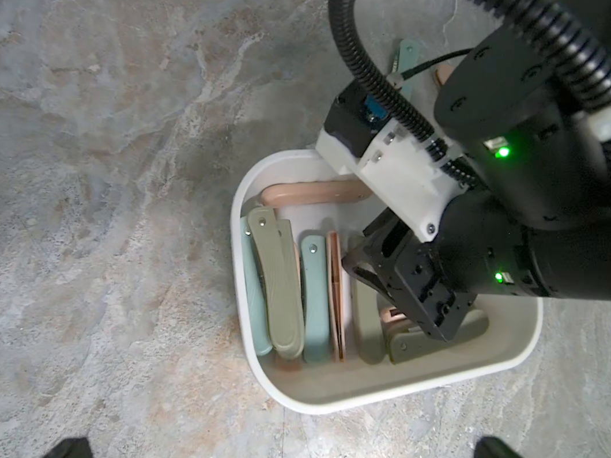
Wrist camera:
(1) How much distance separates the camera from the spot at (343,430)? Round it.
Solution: 31 cm
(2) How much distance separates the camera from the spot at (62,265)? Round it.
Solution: 26 cm
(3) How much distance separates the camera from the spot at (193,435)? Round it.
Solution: 27 cm
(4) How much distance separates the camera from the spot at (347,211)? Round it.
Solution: 35 cm
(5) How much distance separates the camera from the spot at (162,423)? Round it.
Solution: 26 cm
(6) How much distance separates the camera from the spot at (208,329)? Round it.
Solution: 29 cm
